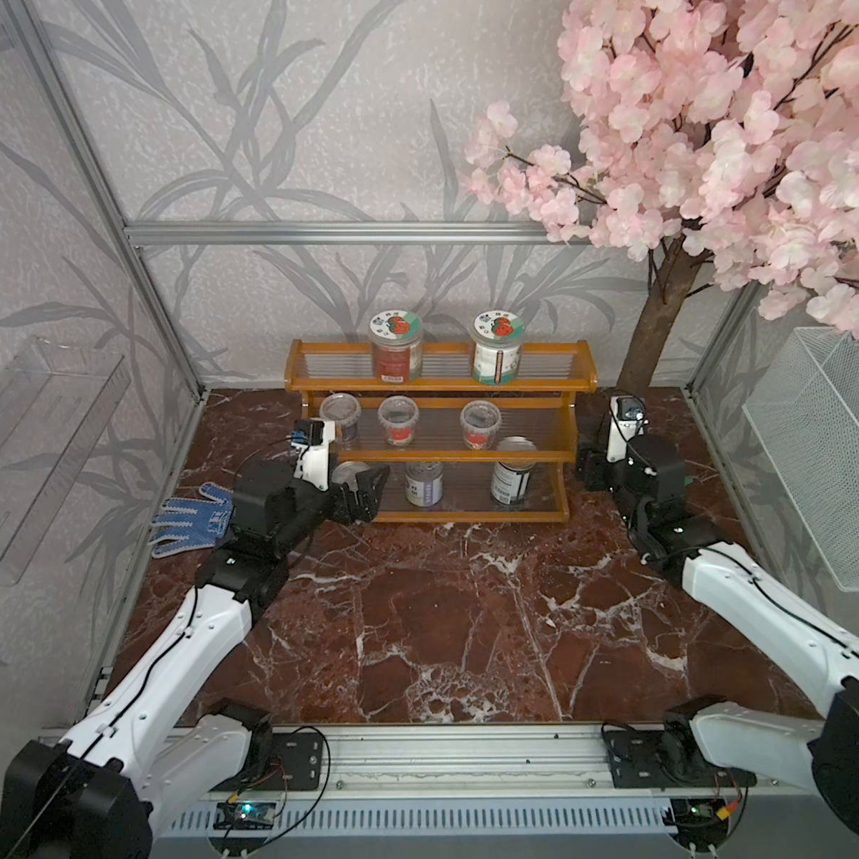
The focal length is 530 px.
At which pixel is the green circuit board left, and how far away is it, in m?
(234, 815), 0.711 m
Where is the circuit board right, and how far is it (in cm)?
(699, 819), 74.1 cm
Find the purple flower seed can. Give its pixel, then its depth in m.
(424, 483), 0.957 m
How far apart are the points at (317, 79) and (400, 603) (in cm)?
84.7
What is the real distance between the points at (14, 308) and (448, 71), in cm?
71.2
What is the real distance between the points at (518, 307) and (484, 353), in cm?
37.8
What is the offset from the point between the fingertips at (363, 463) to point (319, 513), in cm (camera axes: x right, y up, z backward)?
-4.5, -5.8, 10.2
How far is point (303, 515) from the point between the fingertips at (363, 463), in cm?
14.6
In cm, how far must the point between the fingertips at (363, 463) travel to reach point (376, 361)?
15.9
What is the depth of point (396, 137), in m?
0.86
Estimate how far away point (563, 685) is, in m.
0.82
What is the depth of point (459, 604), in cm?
90.7
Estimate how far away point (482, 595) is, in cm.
91.5
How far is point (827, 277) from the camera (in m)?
0.59
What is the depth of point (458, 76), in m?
0.79
